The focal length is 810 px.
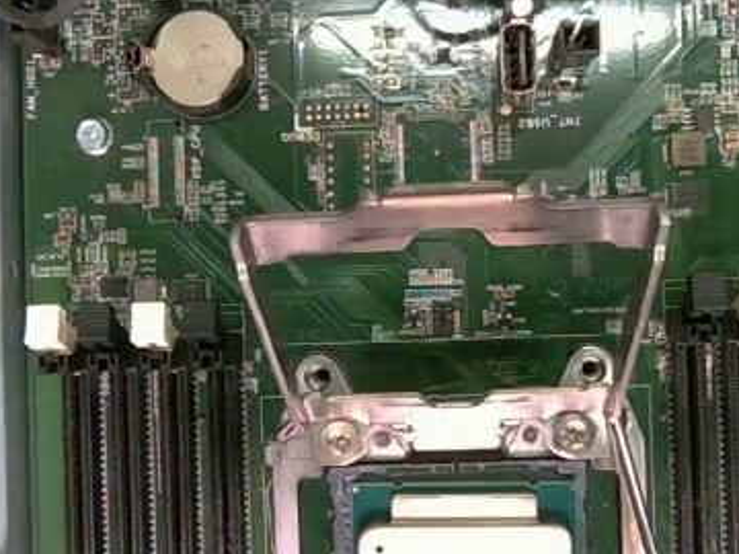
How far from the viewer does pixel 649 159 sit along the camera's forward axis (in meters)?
0.164

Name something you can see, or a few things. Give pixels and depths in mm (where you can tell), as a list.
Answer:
- cpu cover [450,210]
- motherboard [380,93]: 170 mm

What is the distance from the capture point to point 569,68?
16.6cm

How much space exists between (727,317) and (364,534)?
0.083m

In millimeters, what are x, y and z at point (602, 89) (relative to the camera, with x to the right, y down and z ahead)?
(48, -39, 165)

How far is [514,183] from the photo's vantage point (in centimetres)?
16.9

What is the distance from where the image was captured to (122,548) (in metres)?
0.170

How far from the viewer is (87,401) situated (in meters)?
0.170

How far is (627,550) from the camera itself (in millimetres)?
160

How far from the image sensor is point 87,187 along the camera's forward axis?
0.176 metres

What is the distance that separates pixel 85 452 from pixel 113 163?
0.061 metres

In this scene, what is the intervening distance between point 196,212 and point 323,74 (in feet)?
0.129

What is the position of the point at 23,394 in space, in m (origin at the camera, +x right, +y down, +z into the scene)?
(-0.072, 0.025, 0.174)

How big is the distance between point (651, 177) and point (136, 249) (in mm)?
108

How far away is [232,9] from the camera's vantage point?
0.571 ft
